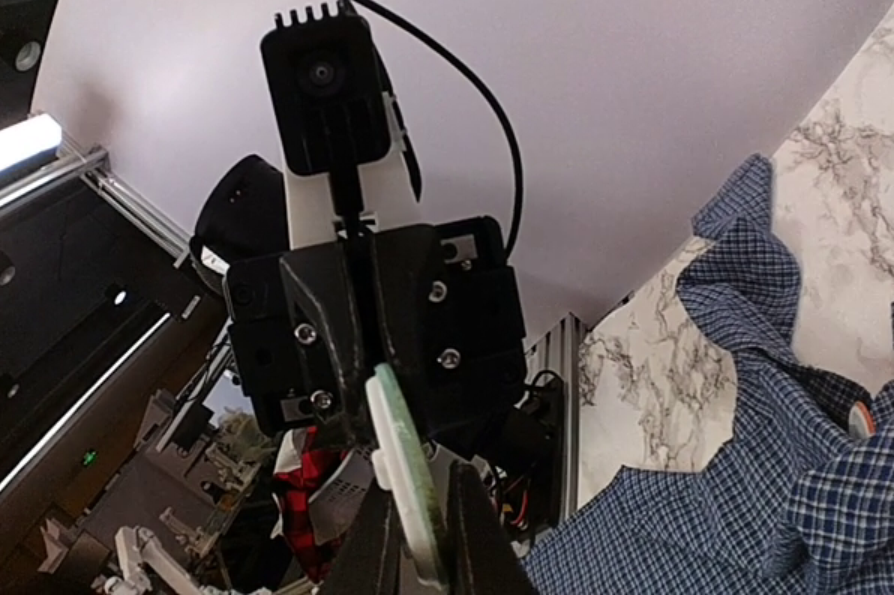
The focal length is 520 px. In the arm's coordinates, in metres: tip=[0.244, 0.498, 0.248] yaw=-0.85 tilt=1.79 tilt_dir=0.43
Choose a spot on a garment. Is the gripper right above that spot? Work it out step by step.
Garment: pixel (794, 511)
Where the gripper would land: (416, 493)
Gap right in the image ≈ 0.043 m
Gap up in the image ≈ 0.013 m, after correcting for the viewing angle (in raw pixels, the point is below the landing spot)
Image right, in the arm's axes = (cos(yaw), sin(yaw)) = (cos(-0.85), sin(-0.85)) = (0.660, -0.751)
Image up, in the arm's axes = (-sin(yaw), cos(yaw)) = (0.751, 0.660)
Move = gap right × image right + gap up × image up = 0.043 × (0.660, -0.751) + 0.013 × (0.751, 0.660) = (0.038, -0.024) m
New position = tip + move = (0.244, 0.498) + (0.038, -0.024) = (0.282, 0.474) m
Distance to move = √(0.038² + (-0.024)²) = 0.045 m
Lined up (within 0.02 m)? 0.045 ≥ 0.02, so no
